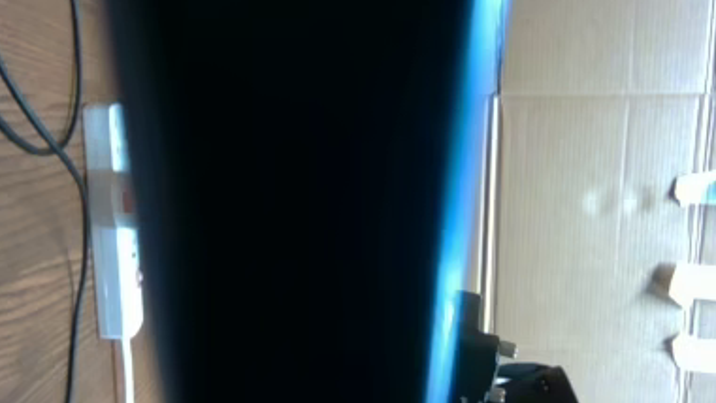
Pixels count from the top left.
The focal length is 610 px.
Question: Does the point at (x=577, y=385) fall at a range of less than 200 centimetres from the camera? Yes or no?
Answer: yes

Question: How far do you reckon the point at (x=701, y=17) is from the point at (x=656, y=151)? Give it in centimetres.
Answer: 19.6 centimetres

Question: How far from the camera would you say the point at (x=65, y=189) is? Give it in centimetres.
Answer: 45.4 centimetres

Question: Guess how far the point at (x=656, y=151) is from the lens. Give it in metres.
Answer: 0.948 metres

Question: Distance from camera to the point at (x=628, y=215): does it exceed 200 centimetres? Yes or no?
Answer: no

